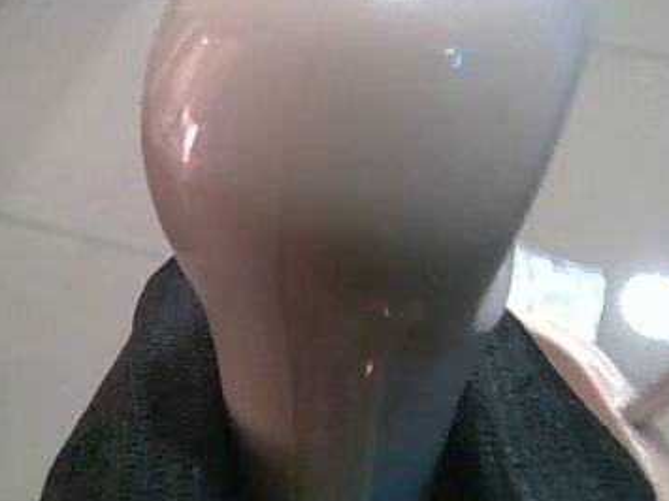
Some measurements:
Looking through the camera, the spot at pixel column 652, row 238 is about 0.91 metres away.
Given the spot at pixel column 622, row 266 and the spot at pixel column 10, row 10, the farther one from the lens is the spot at pixel column 10, row 10.
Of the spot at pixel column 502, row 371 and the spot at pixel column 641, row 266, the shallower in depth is the spot at pixel column 502, row 371.
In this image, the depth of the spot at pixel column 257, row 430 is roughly 0.06 metres.
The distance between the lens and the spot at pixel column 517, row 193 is 0.06 metres.
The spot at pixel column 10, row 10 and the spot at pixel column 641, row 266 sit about 0.95 metres from each other.
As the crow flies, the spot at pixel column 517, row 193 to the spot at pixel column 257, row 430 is 0.03 metres.
